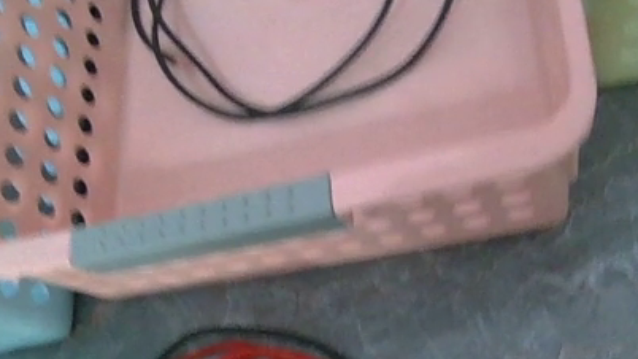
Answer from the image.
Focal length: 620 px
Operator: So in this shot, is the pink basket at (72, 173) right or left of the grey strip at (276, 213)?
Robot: Left.
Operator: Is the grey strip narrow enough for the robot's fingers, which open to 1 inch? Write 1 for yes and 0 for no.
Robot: 1
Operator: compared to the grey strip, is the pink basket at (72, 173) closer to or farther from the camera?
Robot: Farther.
